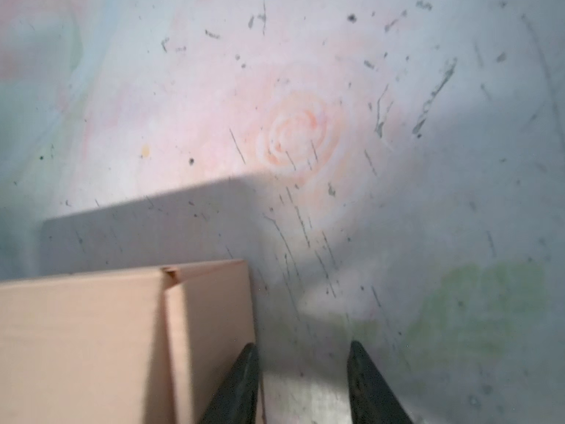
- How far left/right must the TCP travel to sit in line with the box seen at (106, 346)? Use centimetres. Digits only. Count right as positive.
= -6.2
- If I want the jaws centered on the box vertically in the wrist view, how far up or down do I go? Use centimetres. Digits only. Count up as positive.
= +1.6
